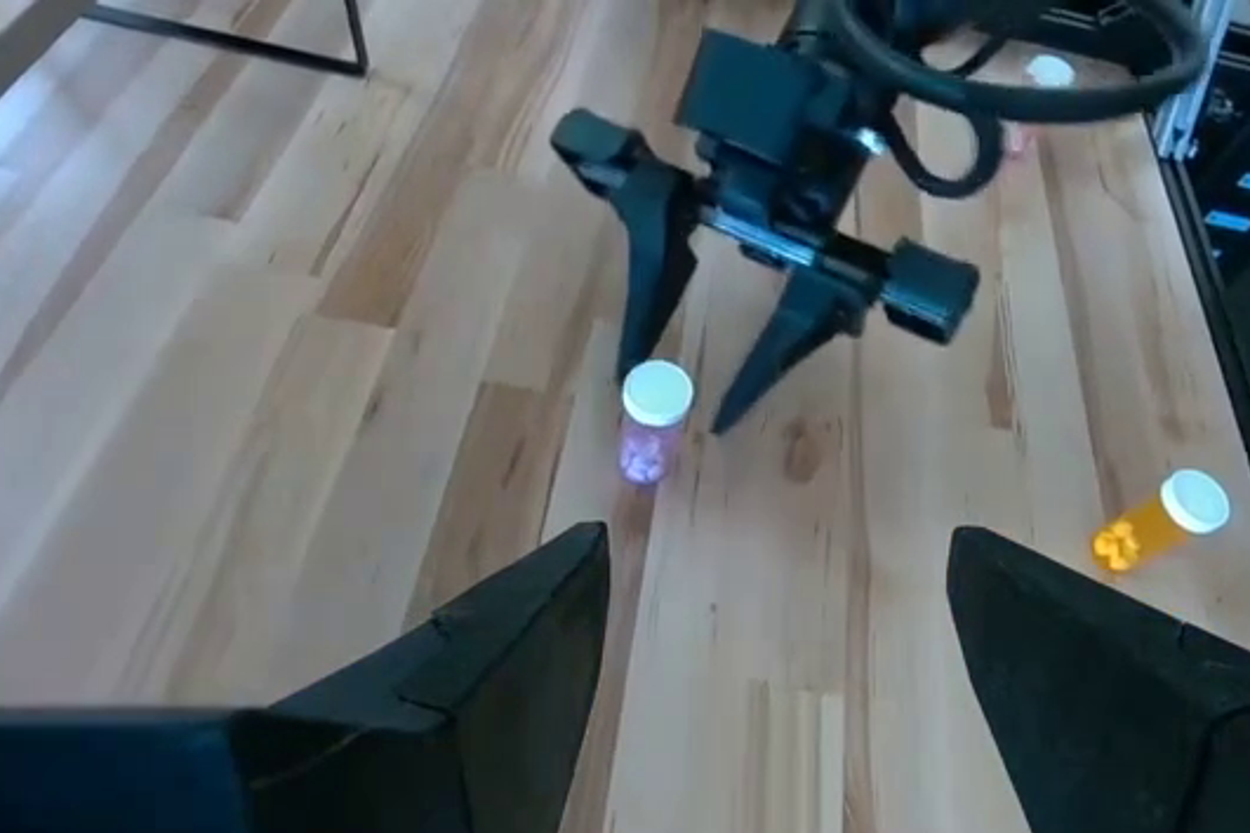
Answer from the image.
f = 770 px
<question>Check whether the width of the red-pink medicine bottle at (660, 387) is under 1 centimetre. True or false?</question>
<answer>false</answer>
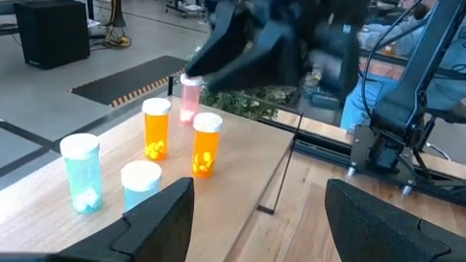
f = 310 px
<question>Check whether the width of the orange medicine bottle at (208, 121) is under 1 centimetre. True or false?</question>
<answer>false</answer>
